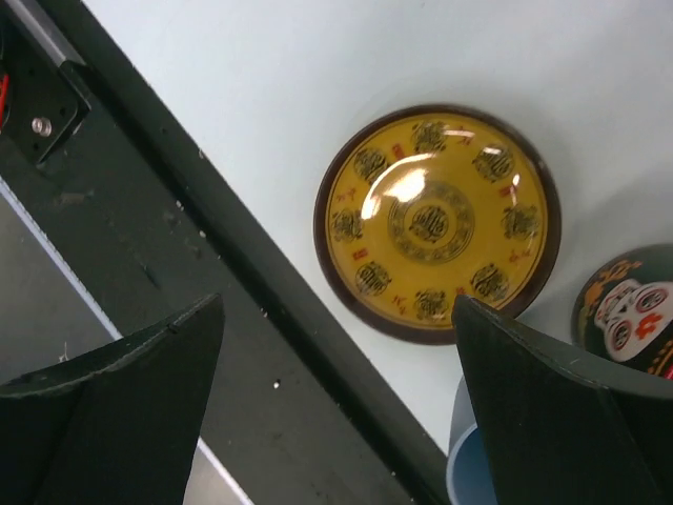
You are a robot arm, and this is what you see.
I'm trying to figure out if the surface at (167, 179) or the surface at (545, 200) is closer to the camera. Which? The surface at (545, 200).
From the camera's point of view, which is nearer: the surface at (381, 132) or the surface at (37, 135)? The surface at (381, 132).
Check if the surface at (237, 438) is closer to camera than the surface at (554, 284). No.
